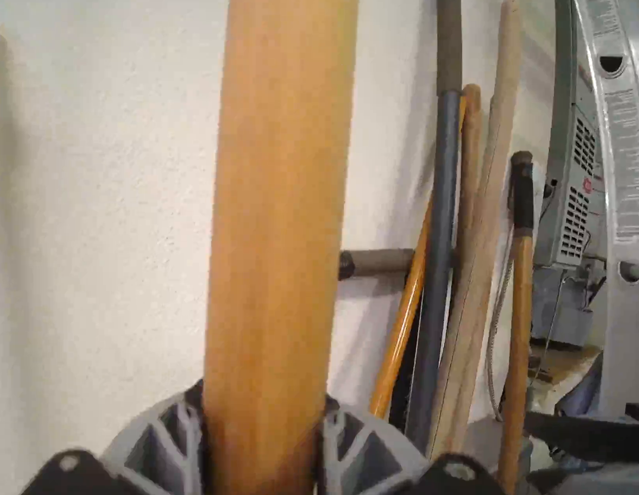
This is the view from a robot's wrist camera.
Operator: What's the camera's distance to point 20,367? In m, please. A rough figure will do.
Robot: approx. 0.27 m
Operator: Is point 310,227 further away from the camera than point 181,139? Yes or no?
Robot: no
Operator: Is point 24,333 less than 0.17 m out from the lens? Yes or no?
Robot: no
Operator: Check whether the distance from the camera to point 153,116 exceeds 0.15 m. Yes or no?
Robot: yes
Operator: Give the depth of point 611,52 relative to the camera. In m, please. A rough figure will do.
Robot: approx. 0.53 m
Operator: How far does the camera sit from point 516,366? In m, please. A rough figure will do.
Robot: approx. 0.70 m
